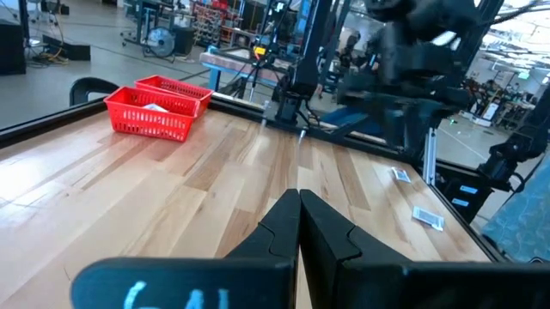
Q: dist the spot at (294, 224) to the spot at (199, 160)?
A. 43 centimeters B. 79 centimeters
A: A. 43 centimeters
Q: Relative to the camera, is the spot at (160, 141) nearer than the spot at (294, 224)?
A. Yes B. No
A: B. No
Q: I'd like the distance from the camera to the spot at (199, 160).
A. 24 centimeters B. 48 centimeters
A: B. 48 centimeters
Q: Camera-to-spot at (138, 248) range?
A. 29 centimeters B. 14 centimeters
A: A. 29 centimeters
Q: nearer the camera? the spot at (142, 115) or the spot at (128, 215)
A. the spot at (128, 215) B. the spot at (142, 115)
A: A. the spot at (128, 215)
